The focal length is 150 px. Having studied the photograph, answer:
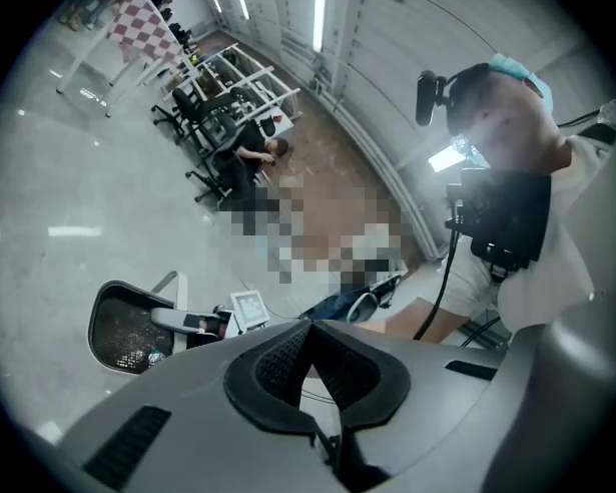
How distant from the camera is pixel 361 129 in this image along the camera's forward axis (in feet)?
6.869

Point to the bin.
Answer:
(123, 331)

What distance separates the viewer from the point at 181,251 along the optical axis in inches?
33.17

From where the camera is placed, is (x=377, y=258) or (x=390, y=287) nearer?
(x=390, y=287)

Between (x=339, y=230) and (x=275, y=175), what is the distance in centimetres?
150.6

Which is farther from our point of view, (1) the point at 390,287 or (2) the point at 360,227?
(2) the point at 360,227

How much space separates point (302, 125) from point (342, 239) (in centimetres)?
235.8

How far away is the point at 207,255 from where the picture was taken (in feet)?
3.562

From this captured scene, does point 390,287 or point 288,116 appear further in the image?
point 288,116

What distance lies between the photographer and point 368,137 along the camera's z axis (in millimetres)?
2096

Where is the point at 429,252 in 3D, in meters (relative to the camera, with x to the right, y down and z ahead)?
(2.160, 0.097, 2.284)

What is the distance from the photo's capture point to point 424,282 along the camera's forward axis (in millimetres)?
2184

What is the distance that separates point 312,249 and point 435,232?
7.880 ft

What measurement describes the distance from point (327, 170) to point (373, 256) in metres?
1.687

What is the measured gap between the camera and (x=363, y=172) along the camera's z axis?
2.527 m

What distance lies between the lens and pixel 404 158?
1.965m

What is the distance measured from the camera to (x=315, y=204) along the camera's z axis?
8.469 ft

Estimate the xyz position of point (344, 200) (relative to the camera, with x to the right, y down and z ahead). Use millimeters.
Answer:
(634, -805, 2569)
